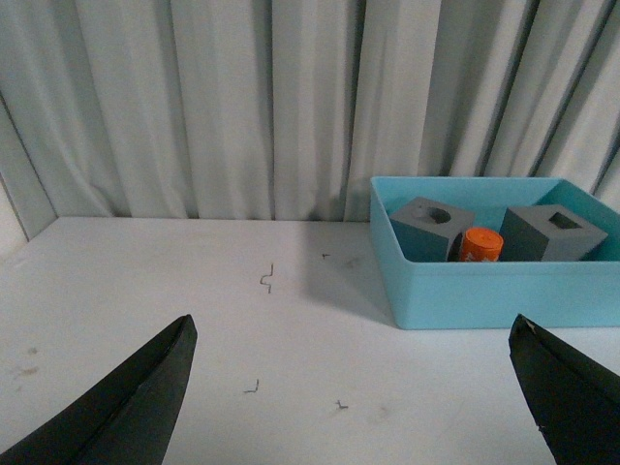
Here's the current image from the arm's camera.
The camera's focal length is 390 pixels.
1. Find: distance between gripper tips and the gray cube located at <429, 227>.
42.5 cm.
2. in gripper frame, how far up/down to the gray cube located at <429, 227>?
Down by 16.8 cm.
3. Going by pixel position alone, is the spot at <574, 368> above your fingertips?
No.
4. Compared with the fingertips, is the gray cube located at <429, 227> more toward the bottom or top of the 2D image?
Top.
